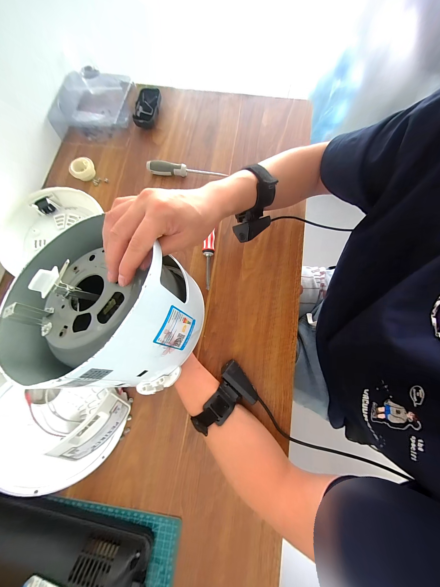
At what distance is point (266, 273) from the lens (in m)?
0.395

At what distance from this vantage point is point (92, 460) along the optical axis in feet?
1.013

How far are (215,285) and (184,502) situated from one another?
358 millimetres

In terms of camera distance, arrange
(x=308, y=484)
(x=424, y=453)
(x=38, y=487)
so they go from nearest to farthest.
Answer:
(x=424, y=453), (x=308, y=484), (x=38, y=487)

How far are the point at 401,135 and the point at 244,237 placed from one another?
202mm

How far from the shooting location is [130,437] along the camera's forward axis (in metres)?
0.331

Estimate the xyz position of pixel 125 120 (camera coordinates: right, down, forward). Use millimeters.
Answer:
(-245, -451, 508)

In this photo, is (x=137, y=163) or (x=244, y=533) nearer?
(x=244, y=533)

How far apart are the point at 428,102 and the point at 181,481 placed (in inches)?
22.30

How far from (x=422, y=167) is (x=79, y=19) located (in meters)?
0.753

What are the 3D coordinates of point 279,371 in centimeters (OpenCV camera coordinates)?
(10.6, 14.0, 35.1)

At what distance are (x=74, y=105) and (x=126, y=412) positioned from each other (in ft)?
2.419

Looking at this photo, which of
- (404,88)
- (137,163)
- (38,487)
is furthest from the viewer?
(404,88)

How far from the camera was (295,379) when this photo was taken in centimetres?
44.6

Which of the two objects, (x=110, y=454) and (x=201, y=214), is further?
(x=110, y=454)

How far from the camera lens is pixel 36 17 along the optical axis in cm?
44.8

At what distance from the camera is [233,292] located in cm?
38.5

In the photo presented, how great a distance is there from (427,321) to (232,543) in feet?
1.336

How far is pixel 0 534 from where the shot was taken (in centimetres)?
27.5

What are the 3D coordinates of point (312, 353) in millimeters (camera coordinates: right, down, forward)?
(209, 135, 439)

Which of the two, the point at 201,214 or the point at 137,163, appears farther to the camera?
the point at 137,163

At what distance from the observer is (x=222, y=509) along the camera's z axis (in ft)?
0.995

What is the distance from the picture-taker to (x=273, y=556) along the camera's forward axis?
29.5cm
